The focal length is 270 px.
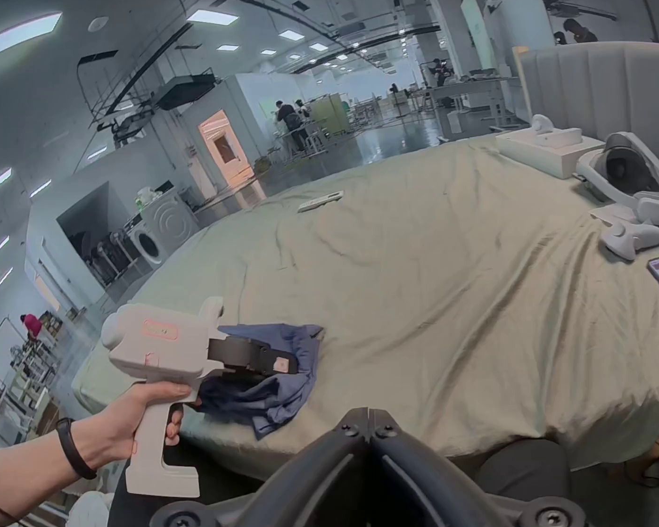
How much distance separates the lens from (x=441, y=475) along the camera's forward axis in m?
0.054

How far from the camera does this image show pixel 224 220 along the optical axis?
1425 millimetres

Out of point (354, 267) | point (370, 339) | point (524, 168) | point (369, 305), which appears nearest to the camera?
point (370, 339)

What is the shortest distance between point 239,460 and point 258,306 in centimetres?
28.5

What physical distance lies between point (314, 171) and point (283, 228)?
380.9 centimetres

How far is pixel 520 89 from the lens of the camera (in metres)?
2.539

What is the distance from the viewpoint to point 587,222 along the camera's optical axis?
0.319 metres

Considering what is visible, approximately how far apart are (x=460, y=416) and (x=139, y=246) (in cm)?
353.2

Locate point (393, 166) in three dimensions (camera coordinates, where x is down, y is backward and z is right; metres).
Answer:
(-0.371, -0.957, 0.231)

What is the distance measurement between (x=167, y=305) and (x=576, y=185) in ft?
3.878

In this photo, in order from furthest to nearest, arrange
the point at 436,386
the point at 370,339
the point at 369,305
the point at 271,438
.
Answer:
the point at 369,305, the point at 370,339, the point at 271,438, the point at 436,386

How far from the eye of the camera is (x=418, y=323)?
318 millimetres

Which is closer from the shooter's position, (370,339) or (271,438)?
(271,438)

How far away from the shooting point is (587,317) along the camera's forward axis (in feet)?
0.680

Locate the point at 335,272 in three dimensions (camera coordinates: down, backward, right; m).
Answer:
(0.017, -0.494, 0.011)

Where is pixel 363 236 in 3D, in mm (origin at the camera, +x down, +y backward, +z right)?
(-59, -571, 72)

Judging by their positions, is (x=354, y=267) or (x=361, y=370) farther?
(x=354, y=267)

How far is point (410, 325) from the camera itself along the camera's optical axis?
321 millimetres

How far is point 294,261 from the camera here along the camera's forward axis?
1.976 ft

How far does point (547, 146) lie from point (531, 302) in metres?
0.527

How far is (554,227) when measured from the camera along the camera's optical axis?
0.349 meters

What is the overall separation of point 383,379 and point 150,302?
3.301 ft

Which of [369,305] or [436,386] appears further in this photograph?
[369,305]
